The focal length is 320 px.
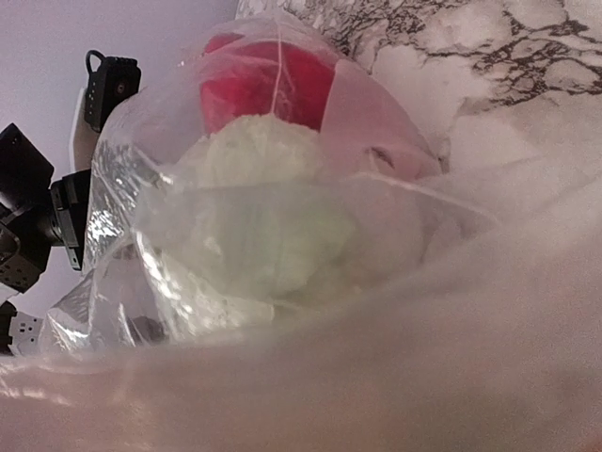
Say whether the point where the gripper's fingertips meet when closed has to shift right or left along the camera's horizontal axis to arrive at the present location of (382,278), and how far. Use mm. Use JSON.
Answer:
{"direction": "right", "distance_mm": 21}

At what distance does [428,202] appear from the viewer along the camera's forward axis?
0.285 ft

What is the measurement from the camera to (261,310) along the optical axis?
0.247ft

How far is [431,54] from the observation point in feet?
0.323

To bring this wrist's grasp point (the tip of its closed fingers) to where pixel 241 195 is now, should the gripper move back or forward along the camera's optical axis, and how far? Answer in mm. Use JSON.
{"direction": "back", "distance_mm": 17}

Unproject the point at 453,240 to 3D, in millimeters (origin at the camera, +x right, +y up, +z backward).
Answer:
(46, -5, -85)

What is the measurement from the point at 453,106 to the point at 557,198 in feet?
0.150

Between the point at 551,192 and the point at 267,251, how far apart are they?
72 millimetres

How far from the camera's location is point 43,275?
575mm

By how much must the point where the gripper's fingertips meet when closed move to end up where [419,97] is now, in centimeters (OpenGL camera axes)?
(4.5, 9.7, -1.2)

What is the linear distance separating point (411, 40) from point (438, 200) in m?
0.067

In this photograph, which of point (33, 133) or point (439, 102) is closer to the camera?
point (439, 102)

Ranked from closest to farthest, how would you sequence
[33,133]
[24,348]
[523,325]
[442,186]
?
1. [523,325]
2. [442,186]
3. [24,348]
4. [33,133]

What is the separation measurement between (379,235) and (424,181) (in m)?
0.027

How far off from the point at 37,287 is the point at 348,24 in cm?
79.5

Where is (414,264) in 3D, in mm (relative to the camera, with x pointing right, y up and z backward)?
(32, -11, -82)

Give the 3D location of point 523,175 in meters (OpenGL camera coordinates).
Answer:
(0.060, 0.013, -0.070)

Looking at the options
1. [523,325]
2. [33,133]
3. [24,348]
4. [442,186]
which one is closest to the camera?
[523,325]

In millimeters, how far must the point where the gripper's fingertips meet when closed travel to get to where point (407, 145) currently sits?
84

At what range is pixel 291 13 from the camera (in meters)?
0.224

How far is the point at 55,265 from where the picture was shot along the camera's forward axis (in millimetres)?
578

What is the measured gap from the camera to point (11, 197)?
19.6cm

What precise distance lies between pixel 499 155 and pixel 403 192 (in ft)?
0.101

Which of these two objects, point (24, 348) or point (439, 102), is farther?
point (24, 348)

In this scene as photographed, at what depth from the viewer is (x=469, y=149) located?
8.7cm

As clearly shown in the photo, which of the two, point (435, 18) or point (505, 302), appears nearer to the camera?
point (505, 302)

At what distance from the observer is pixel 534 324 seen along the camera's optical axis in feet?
0.199
